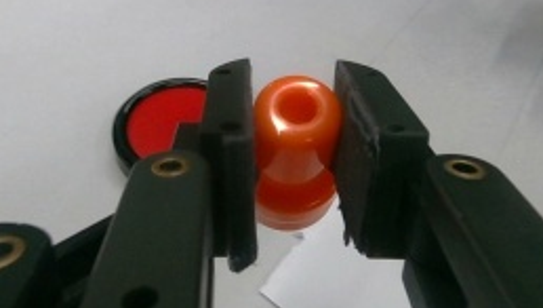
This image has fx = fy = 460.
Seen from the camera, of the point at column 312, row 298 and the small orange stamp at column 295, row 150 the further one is the point at column 312, row 298.
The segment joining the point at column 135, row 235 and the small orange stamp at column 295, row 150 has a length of 4 cm.
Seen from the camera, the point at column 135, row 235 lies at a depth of 6 cm.
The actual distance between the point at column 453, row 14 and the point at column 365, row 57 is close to 10 cm.
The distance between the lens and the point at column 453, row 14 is 35 cm.
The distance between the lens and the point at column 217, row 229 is 8 cm.
